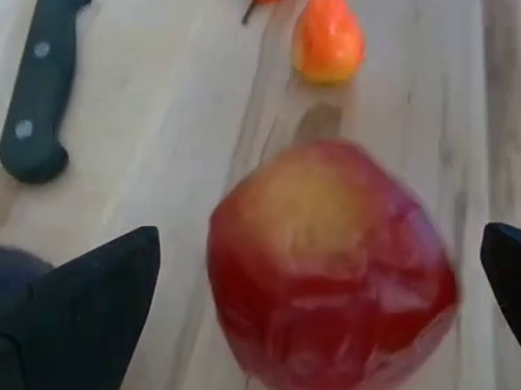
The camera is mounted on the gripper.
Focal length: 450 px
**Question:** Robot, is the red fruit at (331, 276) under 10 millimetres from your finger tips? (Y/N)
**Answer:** N

